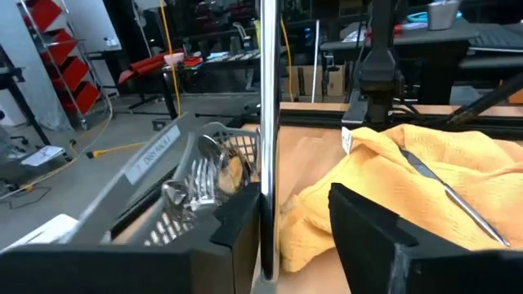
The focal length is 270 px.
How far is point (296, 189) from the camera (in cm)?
47.6
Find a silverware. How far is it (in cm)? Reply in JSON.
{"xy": [414, 162], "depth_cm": 44.3}
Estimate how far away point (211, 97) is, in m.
3.887
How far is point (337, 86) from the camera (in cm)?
303.4
